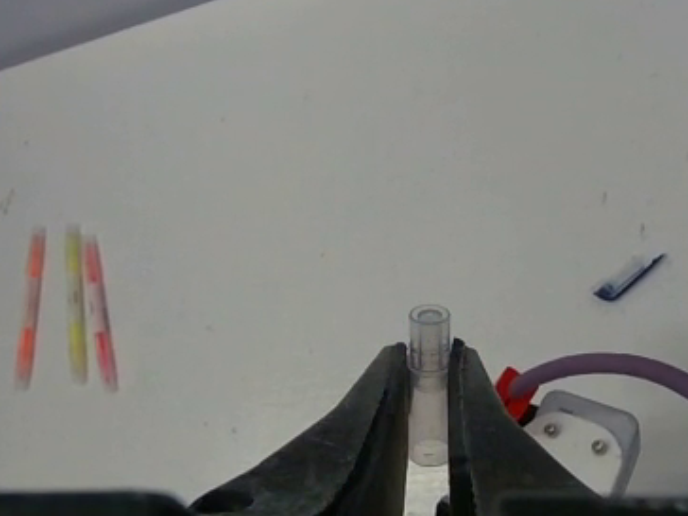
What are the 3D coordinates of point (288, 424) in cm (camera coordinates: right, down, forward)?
(-3.8, 11.8, 53.7)

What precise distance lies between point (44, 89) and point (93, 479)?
0.423 m

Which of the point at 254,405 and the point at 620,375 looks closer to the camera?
the point at 620,375

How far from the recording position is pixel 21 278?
721mm

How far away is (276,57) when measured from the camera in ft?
2.241

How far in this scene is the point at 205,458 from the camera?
0.559 meters

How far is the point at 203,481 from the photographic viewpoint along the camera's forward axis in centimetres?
55.2

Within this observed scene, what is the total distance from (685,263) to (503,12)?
261mm

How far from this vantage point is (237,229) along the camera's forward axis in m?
0.627

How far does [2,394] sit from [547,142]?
0.501 m

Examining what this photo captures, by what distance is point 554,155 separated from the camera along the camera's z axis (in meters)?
0.518

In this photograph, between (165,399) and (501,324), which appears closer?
(501,324)

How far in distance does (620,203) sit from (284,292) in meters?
0.259

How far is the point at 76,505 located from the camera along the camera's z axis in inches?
1.43

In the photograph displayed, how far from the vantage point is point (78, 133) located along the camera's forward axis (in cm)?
76.5

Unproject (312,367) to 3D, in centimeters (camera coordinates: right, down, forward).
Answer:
(-2.1, 7.9, 54.5)

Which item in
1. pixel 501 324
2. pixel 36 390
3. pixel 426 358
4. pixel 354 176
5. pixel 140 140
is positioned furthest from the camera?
pixel 140 140
